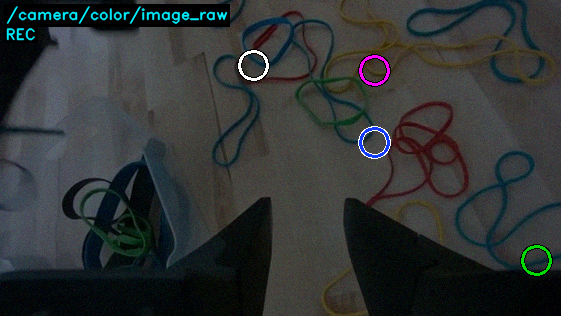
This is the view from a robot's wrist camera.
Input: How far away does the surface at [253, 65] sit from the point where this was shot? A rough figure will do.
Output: I'd say 30 centimetres.
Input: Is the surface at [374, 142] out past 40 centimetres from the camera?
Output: no
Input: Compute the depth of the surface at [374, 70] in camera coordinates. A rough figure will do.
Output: It's roughly 25 centimetres from the lens.
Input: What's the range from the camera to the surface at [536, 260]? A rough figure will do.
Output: 18 centimetres from the camera.
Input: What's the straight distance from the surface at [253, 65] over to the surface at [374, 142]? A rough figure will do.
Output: It's about 15 centimetres.
